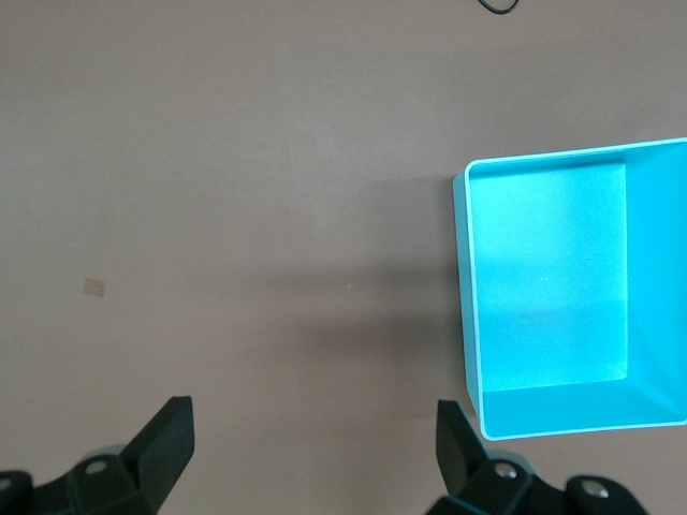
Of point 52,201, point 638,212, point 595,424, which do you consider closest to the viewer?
point 595,424

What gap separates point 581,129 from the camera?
52.3cm

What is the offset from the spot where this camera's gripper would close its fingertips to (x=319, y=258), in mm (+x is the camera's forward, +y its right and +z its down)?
(391, -25, -61)

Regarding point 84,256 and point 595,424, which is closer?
point 595,424

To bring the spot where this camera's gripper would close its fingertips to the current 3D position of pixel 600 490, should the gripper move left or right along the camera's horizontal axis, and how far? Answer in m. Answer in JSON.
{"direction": "right", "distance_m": 0.069}

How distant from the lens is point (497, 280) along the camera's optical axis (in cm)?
54.9

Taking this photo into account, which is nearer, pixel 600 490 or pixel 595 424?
pixel 600 490

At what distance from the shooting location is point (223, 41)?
0.52 metres

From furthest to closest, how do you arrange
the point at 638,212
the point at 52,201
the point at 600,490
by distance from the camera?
the point at 52,201, the point at 638,212, the point at 600,490

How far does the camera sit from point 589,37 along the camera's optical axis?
50.9 centimetres

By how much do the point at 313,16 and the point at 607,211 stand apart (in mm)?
450

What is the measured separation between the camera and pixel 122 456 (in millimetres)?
114

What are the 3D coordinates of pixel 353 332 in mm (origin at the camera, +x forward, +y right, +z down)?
(566, 10, 99)

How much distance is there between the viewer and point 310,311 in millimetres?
564

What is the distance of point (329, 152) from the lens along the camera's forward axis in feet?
1.76

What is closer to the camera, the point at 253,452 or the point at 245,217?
the point at 245,217

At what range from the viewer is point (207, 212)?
55.2cm

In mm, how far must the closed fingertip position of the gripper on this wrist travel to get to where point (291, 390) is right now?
438

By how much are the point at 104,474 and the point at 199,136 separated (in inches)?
19.83

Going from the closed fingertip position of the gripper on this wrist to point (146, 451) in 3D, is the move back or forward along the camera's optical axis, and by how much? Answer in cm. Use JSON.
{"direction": "back", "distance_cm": 4.9}

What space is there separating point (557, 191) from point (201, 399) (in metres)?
0.56

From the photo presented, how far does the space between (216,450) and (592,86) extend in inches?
27.66

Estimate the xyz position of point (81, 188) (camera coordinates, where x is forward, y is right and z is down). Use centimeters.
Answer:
(55.3, -35.6, -9.5)

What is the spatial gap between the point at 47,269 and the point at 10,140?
0.585 feet

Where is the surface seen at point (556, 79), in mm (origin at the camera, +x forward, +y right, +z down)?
(517, 264, -225)

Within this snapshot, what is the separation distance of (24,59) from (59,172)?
0.482 ft

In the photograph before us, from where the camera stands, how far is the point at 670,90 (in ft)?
1.69
